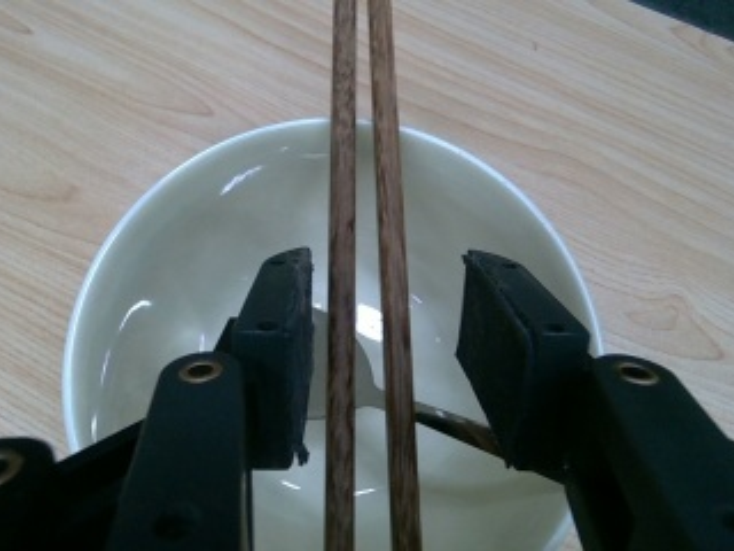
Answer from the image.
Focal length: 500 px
Let me know the depth of the bowl located at column 147, row 265. Use inches. Answer in JSON.
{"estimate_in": 5.0}
Relative to the camera, is the spot at pixel column 501, row 306 farther off than the spot at pixel column 49, row 389? Answer in JSON.
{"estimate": false}
How much distance separates the camera from the spot at pixel column 569, row 237 (inches)? Answer in JSON.
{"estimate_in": 8.3}
Of the spot at pixel column 682, row 111 and the spot at pixel column 17, row 97, is the latter farther from the camera? Answer in JSON.
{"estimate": false}
